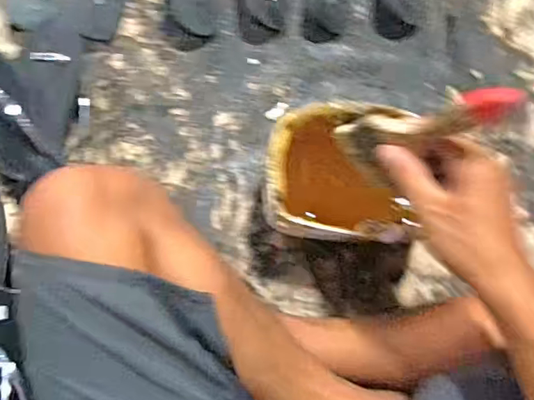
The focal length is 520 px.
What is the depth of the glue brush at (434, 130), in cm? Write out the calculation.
Opposite edges: (354, 163), (524, 91)
Actual size across the view ≈ 14.2 cm
Apparent size = √((524 - 354)² + (163 - 91)²) = 185 px
Depth = focal length · actual size / apparent size = 520 · 14.2 / 185 = 39.9 cm
